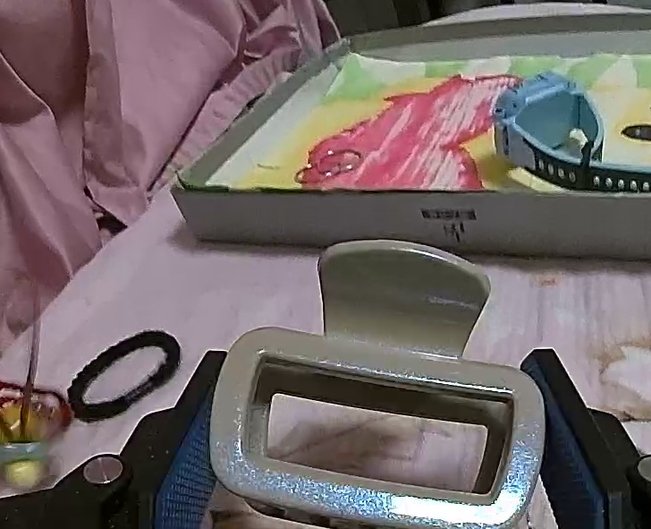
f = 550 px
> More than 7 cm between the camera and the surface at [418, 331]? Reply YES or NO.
YES
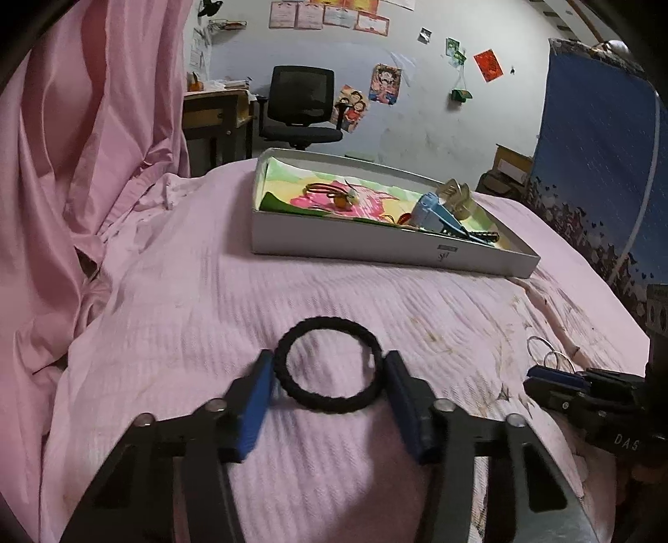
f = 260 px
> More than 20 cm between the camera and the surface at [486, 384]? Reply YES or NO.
NO
